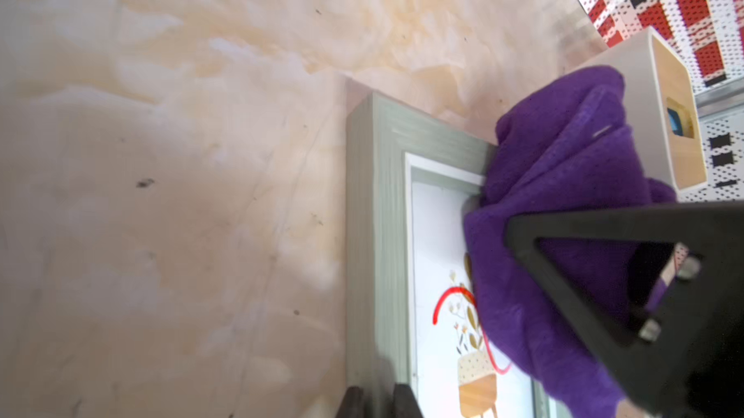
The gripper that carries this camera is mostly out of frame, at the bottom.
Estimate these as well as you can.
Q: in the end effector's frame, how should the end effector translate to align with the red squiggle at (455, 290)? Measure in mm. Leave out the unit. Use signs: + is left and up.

-41, 6

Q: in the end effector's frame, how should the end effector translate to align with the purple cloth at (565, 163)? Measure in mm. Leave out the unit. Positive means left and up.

-81, 64

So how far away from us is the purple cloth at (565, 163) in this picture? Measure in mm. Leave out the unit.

117

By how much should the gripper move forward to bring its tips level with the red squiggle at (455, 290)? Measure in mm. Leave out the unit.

51

